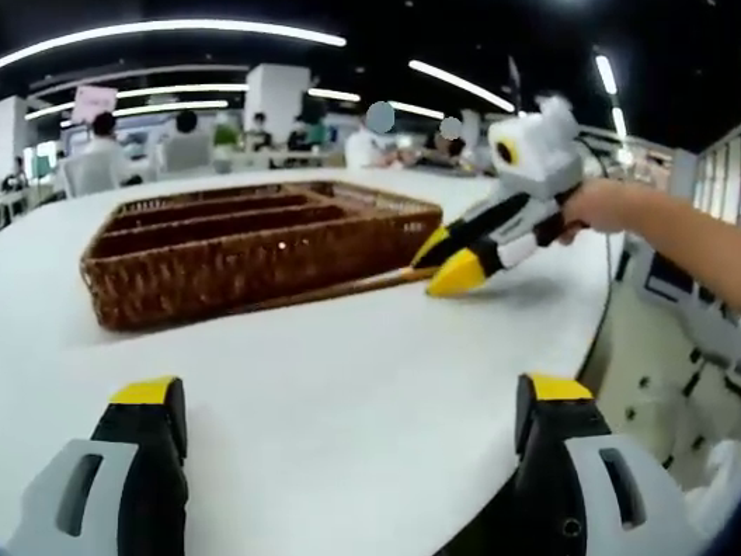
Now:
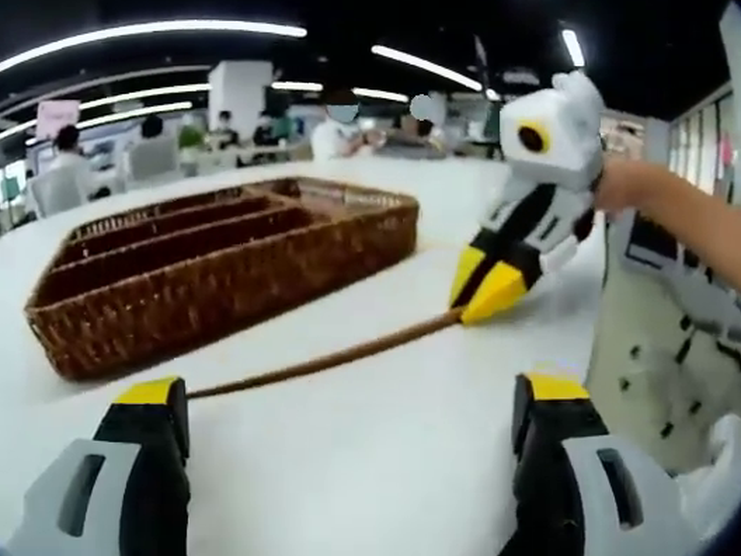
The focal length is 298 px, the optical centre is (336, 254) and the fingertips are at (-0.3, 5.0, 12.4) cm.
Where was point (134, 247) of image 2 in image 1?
[184, 223]
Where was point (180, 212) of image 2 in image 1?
[224, 200]
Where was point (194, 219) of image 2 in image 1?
[239, 206]
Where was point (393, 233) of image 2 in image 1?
[418, 234]
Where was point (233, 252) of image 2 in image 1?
[281, 232]
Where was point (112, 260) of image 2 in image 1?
[163, 231]
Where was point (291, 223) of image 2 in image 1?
[329, 216]
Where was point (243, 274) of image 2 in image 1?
[287, 252]
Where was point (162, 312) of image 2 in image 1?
[211, 277]
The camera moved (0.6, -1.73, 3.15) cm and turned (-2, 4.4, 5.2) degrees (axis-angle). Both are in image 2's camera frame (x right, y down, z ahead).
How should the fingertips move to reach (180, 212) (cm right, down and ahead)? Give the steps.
In image 1: (224, 200)
Lens distortion: too large to triangulate
Estimated depth ≈ 29.5 cm
Right of the camera ≈ -17.3 cm
Down from the camera ≈ -4.6 cm
Offset = (right, down, depth) - fingertips = (-17.3, -4.6, 29.5) - (-0.3, 5.0, 12.4) = (-17.0, -9.6, 17.1) cm
Between the fingers? no
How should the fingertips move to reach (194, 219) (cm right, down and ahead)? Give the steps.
In image 1: (239, 206)
Lens distortion: too large to triangulate
Estimated depth ≈ 30.6 cm
Right of the camera ≈ -16.0 cm
Down from the camera ≈ -3.9 cm
Offset = (right, down, depth) - fingertips = (-16.0, -3.9, 30.6) - (-0.3, 5.0, 12.4) = (-15.7, -8.9, 18.2) cm
Between the fingers? no
